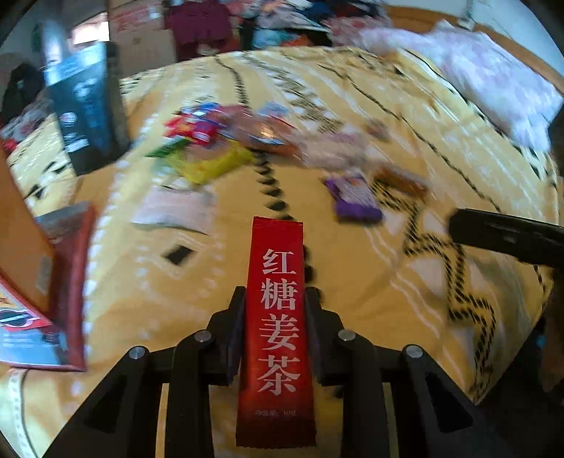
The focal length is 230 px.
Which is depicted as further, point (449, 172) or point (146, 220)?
point (449, 172)

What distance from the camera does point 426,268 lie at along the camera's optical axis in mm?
161

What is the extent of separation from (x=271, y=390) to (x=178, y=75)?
853 mm

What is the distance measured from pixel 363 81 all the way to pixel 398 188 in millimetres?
524

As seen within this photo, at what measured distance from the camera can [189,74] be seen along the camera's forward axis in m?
0.568

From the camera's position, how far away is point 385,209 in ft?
0.692

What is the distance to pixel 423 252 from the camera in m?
0.173

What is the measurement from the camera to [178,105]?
14.75 inches

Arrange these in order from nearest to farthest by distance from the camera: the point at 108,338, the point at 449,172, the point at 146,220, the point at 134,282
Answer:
the point at 108,338, the point at 134,282, the point at 146,220, the point at 449,172

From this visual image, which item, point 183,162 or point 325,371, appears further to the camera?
point 183,162

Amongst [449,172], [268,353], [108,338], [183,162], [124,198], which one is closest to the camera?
[268,353]

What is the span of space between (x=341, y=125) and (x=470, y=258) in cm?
28.0

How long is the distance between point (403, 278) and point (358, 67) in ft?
2.724

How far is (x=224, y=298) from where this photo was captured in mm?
141

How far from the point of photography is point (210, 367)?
64 mm

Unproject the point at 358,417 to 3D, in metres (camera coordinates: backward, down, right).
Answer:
(-0.043, 0.051, 0.021)

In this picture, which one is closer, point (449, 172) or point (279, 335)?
point (279, 335)

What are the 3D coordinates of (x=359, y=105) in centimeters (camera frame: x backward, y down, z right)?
(-42.7, -27.6, 17.3)

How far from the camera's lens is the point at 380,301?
0.143m

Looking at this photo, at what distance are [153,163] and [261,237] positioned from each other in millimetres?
193

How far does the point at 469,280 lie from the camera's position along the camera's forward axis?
0.493ft

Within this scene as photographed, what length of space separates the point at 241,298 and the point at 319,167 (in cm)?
19.0

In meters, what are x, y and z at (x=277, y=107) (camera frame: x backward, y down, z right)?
(-0.374, -0.225, -0.007)
